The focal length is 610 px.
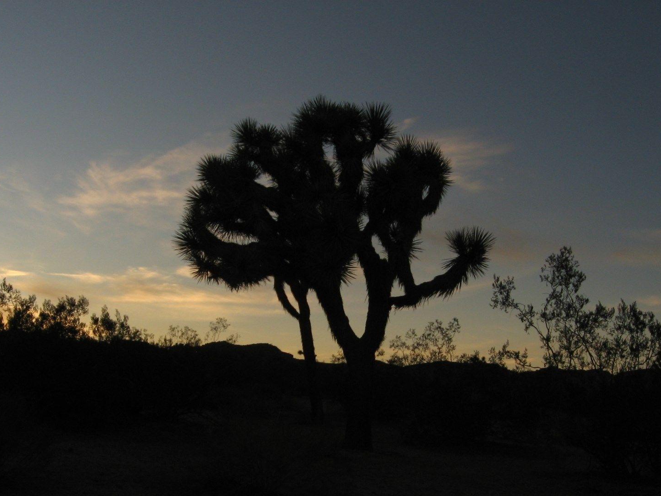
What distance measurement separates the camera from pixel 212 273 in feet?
46.7

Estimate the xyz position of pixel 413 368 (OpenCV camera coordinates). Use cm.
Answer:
(321, 468, 2386)

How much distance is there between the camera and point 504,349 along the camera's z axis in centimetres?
2158

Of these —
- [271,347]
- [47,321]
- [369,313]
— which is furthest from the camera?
[271,347]

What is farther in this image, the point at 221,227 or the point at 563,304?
the point at 563,304

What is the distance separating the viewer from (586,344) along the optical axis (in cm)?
1679

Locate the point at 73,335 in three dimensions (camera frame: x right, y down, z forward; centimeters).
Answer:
(-661, 224, 1528)

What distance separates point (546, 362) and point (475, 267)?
5.83 m

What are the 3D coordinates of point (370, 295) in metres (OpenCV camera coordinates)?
(0.84, 1.01, 12.92)

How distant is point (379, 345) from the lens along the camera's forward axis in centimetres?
1265

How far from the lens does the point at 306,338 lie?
1657cm

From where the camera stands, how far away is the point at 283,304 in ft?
55.3

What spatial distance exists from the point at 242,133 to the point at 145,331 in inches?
569

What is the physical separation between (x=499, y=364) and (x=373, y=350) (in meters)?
9.65

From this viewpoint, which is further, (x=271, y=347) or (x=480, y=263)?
(x=271, y=347)

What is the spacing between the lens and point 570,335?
16991 mm

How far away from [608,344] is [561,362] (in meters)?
1.29

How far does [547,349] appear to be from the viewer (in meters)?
17.4

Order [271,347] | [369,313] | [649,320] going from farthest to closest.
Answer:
1. [271,347]
2. [649,320]
3. [369,313]

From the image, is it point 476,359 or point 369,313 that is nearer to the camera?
point 369,313

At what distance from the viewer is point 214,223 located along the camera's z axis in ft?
47.2

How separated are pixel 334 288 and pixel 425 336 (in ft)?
52.8

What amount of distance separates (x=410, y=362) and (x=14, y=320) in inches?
653
